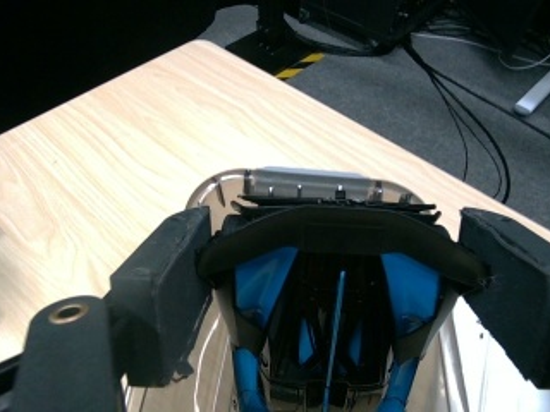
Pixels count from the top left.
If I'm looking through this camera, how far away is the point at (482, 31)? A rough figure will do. 181 cm.
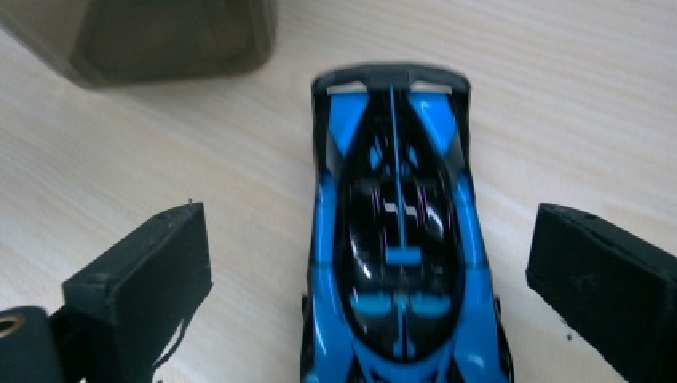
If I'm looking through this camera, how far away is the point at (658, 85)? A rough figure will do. 19 cm.
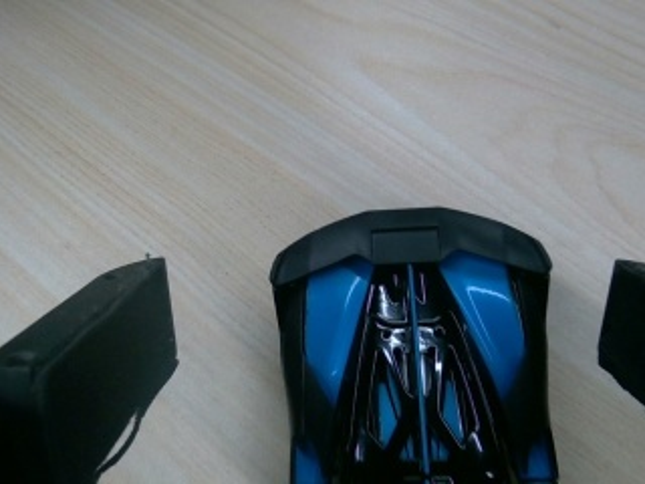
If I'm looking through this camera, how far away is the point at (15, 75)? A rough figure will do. 18 cm.
